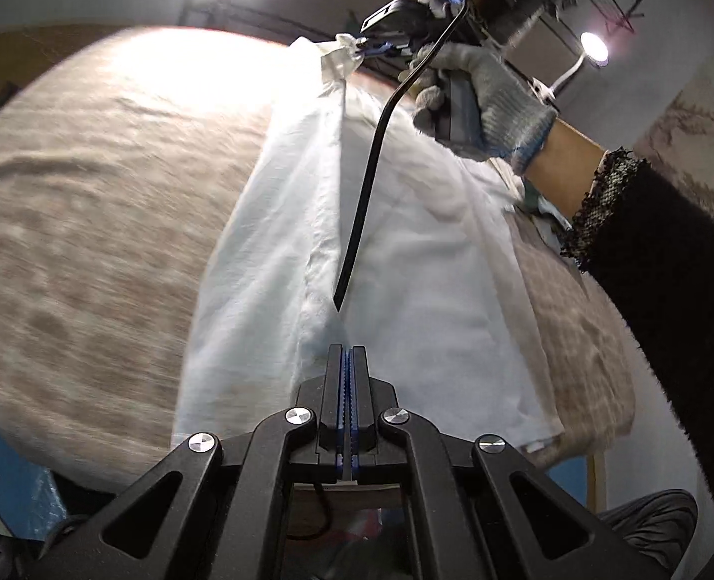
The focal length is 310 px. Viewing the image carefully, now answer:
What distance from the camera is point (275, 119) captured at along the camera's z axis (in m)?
0.278

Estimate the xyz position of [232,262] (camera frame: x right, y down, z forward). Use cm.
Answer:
(-7.7, -1.7, 18.2)

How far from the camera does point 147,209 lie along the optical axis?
6.75 inches

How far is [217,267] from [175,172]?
95 mm

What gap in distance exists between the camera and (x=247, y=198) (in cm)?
21.0

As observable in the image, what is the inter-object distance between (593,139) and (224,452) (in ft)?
5.806

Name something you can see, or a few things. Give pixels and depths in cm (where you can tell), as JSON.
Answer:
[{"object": "beige checked blanket", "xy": [73, 220]}, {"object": "black cable", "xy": [369, 180]}, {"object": "white T-shirt", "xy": [409, 271], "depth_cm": 24.9}]

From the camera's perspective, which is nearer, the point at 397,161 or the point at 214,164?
the point at 214,164

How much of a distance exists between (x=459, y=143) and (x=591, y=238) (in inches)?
5.00

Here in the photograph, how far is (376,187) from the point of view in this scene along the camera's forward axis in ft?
0.946

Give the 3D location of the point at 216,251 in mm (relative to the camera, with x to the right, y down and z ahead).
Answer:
(-90, -24, 182)

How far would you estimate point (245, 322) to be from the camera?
16.1 centimetres

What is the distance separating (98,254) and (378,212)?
0.742 ft

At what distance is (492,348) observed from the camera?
25.0cm

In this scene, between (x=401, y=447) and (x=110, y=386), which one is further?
(x=110, y=386)

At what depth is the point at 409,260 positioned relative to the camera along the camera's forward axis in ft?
0.839

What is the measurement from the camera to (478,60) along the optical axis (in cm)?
18.6

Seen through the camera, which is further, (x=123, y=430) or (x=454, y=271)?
(x=454, y=271)
